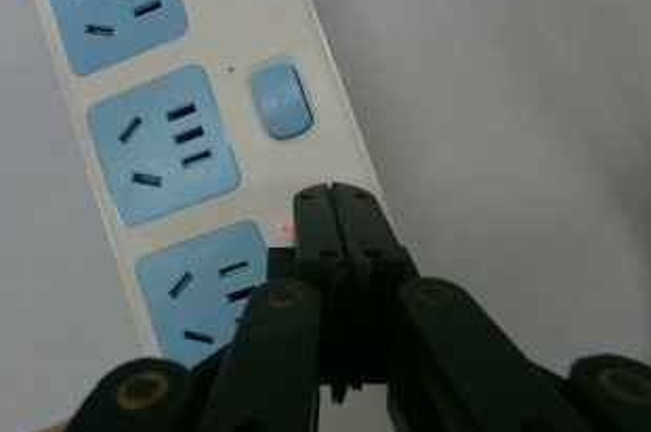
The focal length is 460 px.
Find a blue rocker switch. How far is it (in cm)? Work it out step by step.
Location: (282, 99)
Edges: (268, 65), (293, 136)
Span in the image = sqrt((293 - 268)^2 + (136 - 65)^2) = 75 px
True span: about 1.9 cm
Distance from the camera = focal length * true span / span in the image = 460 * 1.9 / 75 = 11.7 cm
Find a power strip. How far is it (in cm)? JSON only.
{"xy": [97, 181], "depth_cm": 12.0}
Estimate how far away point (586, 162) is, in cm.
13.1
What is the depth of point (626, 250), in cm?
12.8
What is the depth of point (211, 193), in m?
0.12
